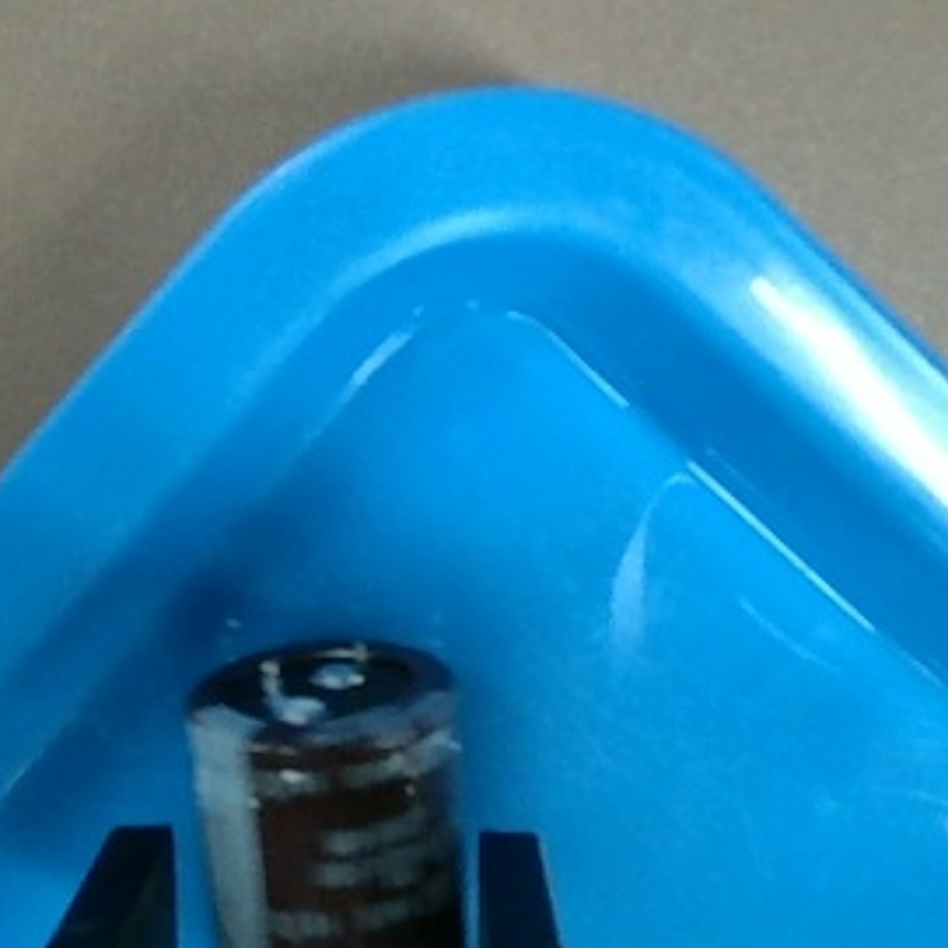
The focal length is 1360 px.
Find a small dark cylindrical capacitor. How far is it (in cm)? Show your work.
Location: (330, 739)
Opposite edges: (214, 890), (459, 874)
Size in pixels = √((459 - 214)² + (890 - 874)²) = 246 px
Physical size ≈ 2.7 cm
Depth = focal length · physical size / size in pixels = 1360 · 2.7 / 246 = 14.9 cm
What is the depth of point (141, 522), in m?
0.132
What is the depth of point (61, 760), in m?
0.165
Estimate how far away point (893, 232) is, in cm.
16.0
